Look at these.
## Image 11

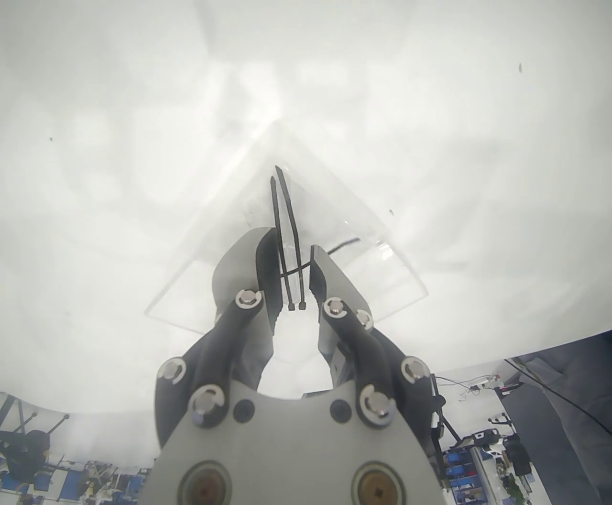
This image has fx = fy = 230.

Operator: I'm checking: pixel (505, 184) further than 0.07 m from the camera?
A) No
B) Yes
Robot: B
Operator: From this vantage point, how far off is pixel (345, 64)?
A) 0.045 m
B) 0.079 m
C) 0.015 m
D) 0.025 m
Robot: B
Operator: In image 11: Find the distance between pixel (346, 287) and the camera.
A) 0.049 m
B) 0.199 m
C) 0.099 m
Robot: C
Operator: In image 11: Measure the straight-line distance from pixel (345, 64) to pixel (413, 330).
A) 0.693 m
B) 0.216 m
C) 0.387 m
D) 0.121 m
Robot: B
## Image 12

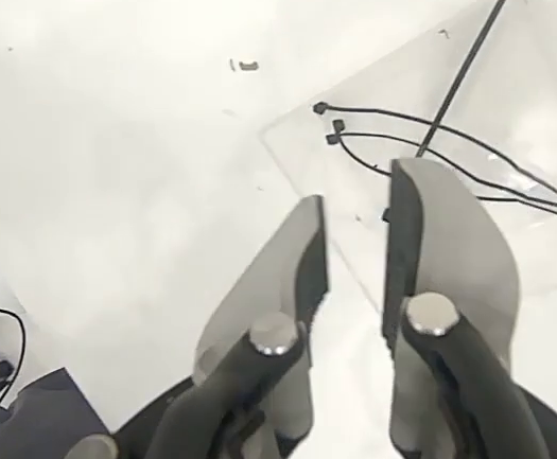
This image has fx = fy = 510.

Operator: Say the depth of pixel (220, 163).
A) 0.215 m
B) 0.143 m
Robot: A
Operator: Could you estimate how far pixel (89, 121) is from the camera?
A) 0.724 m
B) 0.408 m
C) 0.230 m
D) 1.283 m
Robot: C
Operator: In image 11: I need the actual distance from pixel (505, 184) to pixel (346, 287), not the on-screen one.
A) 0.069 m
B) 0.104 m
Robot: B
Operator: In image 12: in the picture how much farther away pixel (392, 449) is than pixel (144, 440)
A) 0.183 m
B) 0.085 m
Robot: A
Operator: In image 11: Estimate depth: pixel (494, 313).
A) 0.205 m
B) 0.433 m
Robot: A
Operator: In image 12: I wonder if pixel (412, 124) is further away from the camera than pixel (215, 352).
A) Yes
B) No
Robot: A
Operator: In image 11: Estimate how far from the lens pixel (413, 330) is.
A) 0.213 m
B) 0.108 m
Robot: A
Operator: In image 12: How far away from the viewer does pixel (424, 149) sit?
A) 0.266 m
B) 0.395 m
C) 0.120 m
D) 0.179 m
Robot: D
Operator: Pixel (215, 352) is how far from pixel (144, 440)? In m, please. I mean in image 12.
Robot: 0.018 m
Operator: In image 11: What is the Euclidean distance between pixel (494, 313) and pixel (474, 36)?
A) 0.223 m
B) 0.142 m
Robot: A
